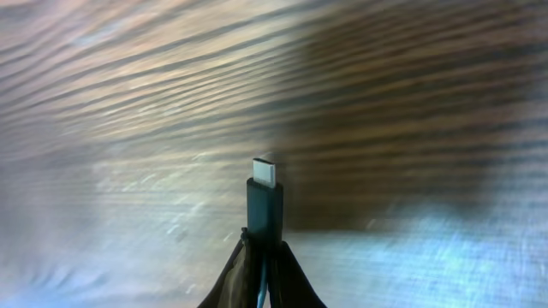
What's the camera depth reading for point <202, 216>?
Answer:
About 0.120 metres.
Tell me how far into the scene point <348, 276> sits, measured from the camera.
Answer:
About 0.100 metres.
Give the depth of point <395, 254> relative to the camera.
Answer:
About 0.088 metres.
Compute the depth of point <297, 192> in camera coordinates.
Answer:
About 0.094 metres.
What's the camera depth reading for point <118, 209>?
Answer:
About 0.146 metres.
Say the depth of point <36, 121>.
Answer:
About 0.143 metres.
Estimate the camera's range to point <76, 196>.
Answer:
About 0.159 metres.
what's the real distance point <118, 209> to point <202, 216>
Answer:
About 0.057 metres.
